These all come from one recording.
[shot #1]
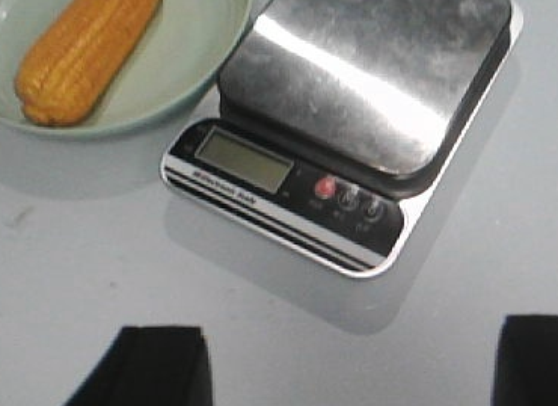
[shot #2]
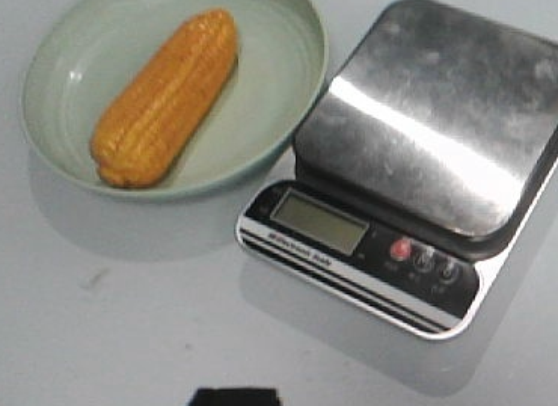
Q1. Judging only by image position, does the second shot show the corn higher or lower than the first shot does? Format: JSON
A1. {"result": "lower"}

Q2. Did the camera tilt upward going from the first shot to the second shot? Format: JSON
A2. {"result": "yes"}

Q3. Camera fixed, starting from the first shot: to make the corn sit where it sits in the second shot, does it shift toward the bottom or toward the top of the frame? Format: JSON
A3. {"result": "toward the bottom"}

